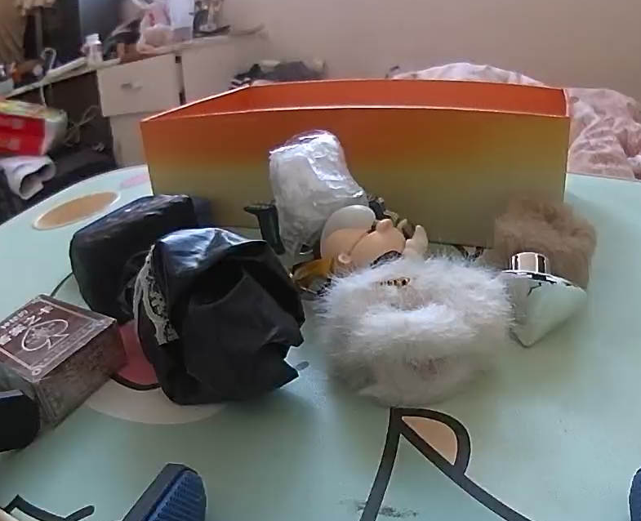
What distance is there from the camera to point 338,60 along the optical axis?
1.540 m

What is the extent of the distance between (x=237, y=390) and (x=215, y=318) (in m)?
0.022

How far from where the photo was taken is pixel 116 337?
17.2 centimetres

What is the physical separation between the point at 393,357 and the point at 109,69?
64.84 inches

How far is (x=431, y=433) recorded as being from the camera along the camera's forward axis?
0.131 metres

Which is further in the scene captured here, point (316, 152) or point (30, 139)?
point (30, 139)

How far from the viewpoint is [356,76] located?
1.537 metres

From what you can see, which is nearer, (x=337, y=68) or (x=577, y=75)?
(x=577, y=75)

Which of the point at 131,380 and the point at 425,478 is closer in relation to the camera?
the point at 425,478

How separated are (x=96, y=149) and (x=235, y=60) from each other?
60.0 centimetres

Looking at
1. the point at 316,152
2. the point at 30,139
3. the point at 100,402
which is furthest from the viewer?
the point at 30,139

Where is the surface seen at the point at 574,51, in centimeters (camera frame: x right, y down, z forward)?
(65.8, -60.0, 117.5)

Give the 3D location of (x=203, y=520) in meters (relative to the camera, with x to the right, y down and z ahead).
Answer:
(-0.031, 0.062, 0.110)

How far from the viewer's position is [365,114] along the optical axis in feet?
0.756

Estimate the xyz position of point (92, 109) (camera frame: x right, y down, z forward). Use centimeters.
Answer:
(-86.8, -57.5, 170.5)

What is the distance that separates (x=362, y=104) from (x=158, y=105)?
125.5 centimetres

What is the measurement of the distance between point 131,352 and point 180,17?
1.441 m

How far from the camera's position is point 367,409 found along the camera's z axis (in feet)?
0.474

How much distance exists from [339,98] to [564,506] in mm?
324

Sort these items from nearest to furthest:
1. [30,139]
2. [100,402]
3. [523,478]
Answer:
1. [523,478]
2. [100,402]
3. [30,139]

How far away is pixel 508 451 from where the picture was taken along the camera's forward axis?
12.1 cm

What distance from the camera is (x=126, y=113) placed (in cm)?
151.1

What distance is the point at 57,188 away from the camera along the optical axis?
1543 mm
